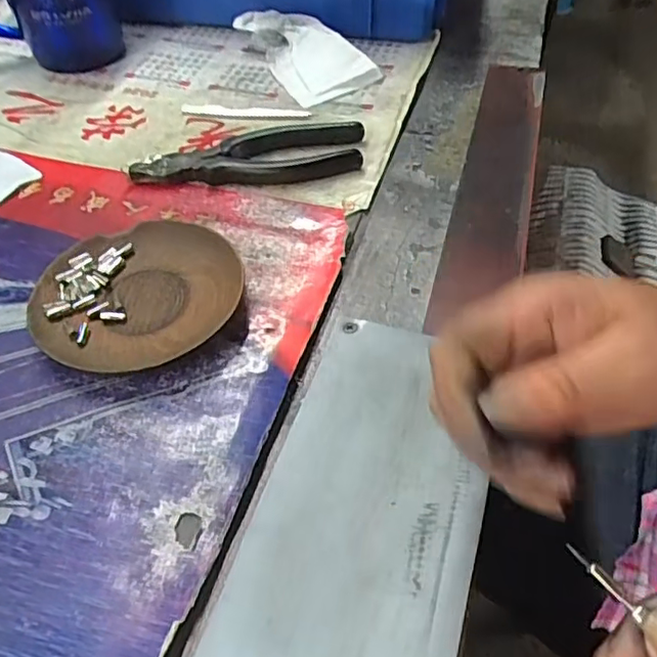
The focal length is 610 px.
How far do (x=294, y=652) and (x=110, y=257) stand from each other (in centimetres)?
24.3

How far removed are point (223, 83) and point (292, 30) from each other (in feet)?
0.27

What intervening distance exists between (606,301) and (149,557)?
210 mm

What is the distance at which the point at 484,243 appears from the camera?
38.6 centimetres

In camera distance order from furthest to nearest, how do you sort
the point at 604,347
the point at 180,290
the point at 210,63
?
the point at 210,63 > the point at 180,290 > the point at 604,347

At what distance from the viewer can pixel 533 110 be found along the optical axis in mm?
475

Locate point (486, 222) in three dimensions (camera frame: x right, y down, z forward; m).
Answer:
(0.102, -0.069, 0.392)

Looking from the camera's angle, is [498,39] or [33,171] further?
[498,39]

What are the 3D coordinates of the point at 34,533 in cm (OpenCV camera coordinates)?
(-12.9, 9.0, 26.9)

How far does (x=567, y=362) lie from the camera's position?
21.1cm

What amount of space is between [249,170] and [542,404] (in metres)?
0.28

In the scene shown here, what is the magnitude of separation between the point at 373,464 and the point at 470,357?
8.2 centimetres

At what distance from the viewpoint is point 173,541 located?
26.4 cm

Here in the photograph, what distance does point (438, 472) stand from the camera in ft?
0.90

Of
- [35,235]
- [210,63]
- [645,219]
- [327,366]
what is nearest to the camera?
[327,366]

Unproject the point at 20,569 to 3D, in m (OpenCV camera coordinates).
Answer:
(-0.129, 0.101, 0.259)

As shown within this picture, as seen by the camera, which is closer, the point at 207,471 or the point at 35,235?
the point at 207,471

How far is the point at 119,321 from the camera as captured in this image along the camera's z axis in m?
0.34

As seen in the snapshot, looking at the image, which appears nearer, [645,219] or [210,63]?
[210,63]

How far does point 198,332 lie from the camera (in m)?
0.33

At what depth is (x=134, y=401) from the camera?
31.1 centimetres

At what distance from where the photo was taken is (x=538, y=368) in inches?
8.33

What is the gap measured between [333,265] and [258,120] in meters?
0.18
